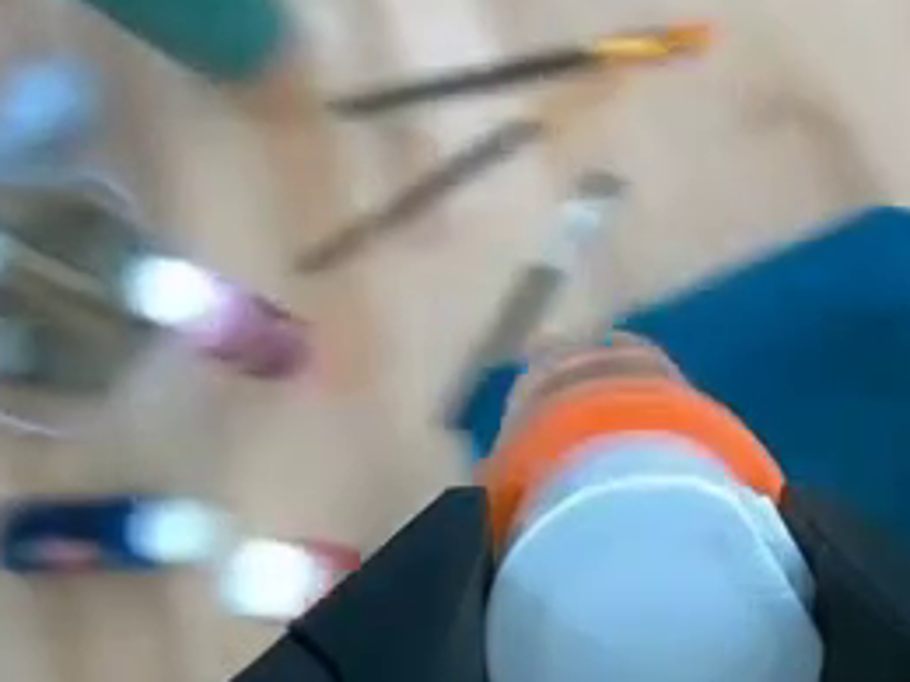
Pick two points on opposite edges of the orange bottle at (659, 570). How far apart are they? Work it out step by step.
True size ≈ 2.5 cm
Endpoints: (495, 577), (806, 565)
Size in the image = √((806 - 495)² + (577 - 565)²) = 311 px
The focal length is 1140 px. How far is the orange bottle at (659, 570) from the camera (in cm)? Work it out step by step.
Depth = focal length × true size / size in the image = 1140 × 2.5 / 311 = 9.2 cm
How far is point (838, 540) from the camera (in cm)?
9.2
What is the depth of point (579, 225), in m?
0.51
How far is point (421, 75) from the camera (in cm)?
55.3
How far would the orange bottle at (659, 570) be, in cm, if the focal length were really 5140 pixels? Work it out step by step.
Depth = focal length × true size / size in the image = 5140 × 2.5 / 311 = 41.3 cm
